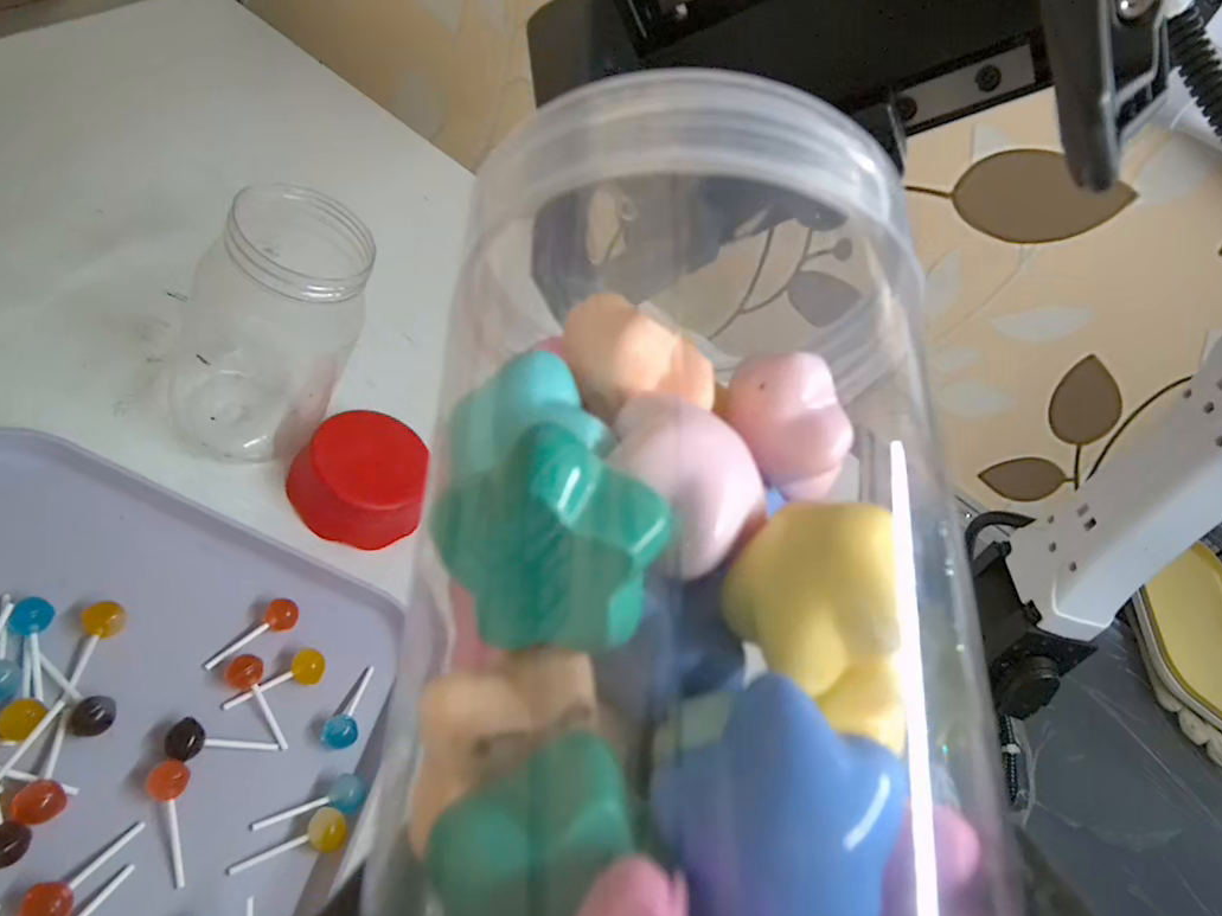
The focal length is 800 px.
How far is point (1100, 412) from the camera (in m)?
0.810
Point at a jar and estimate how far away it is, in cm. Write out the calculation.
Position in the image: (270, 325)
Edges: (224, 458), (315, 192)
Apparent size = √((315 − 224)² + (458 − 192)²) = 281 px
Real size ≈ 13.9 cm
Depth = focal length × real size ÷ apparent size = 800 × 13.9 ÷ 281 = 39.6 cm
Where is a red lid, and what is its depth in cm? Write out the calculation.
Position in the image: (357, 473)
Edges: (342, 542), (375, 411)
Apparent size = √((375 − 342)² + (542 − 411)²) = 135 px
Real size ≈ 7.1 cm
Depth = focal length × real size ÷ apparent size = 800 × 7.1 ÷ 135 = 42.1 cm
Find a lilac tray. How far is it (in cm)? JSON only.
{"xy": [1, 513], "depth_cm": 34.1}
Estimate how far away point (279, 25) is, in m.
0.742
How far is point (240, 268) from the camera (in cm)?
35.1
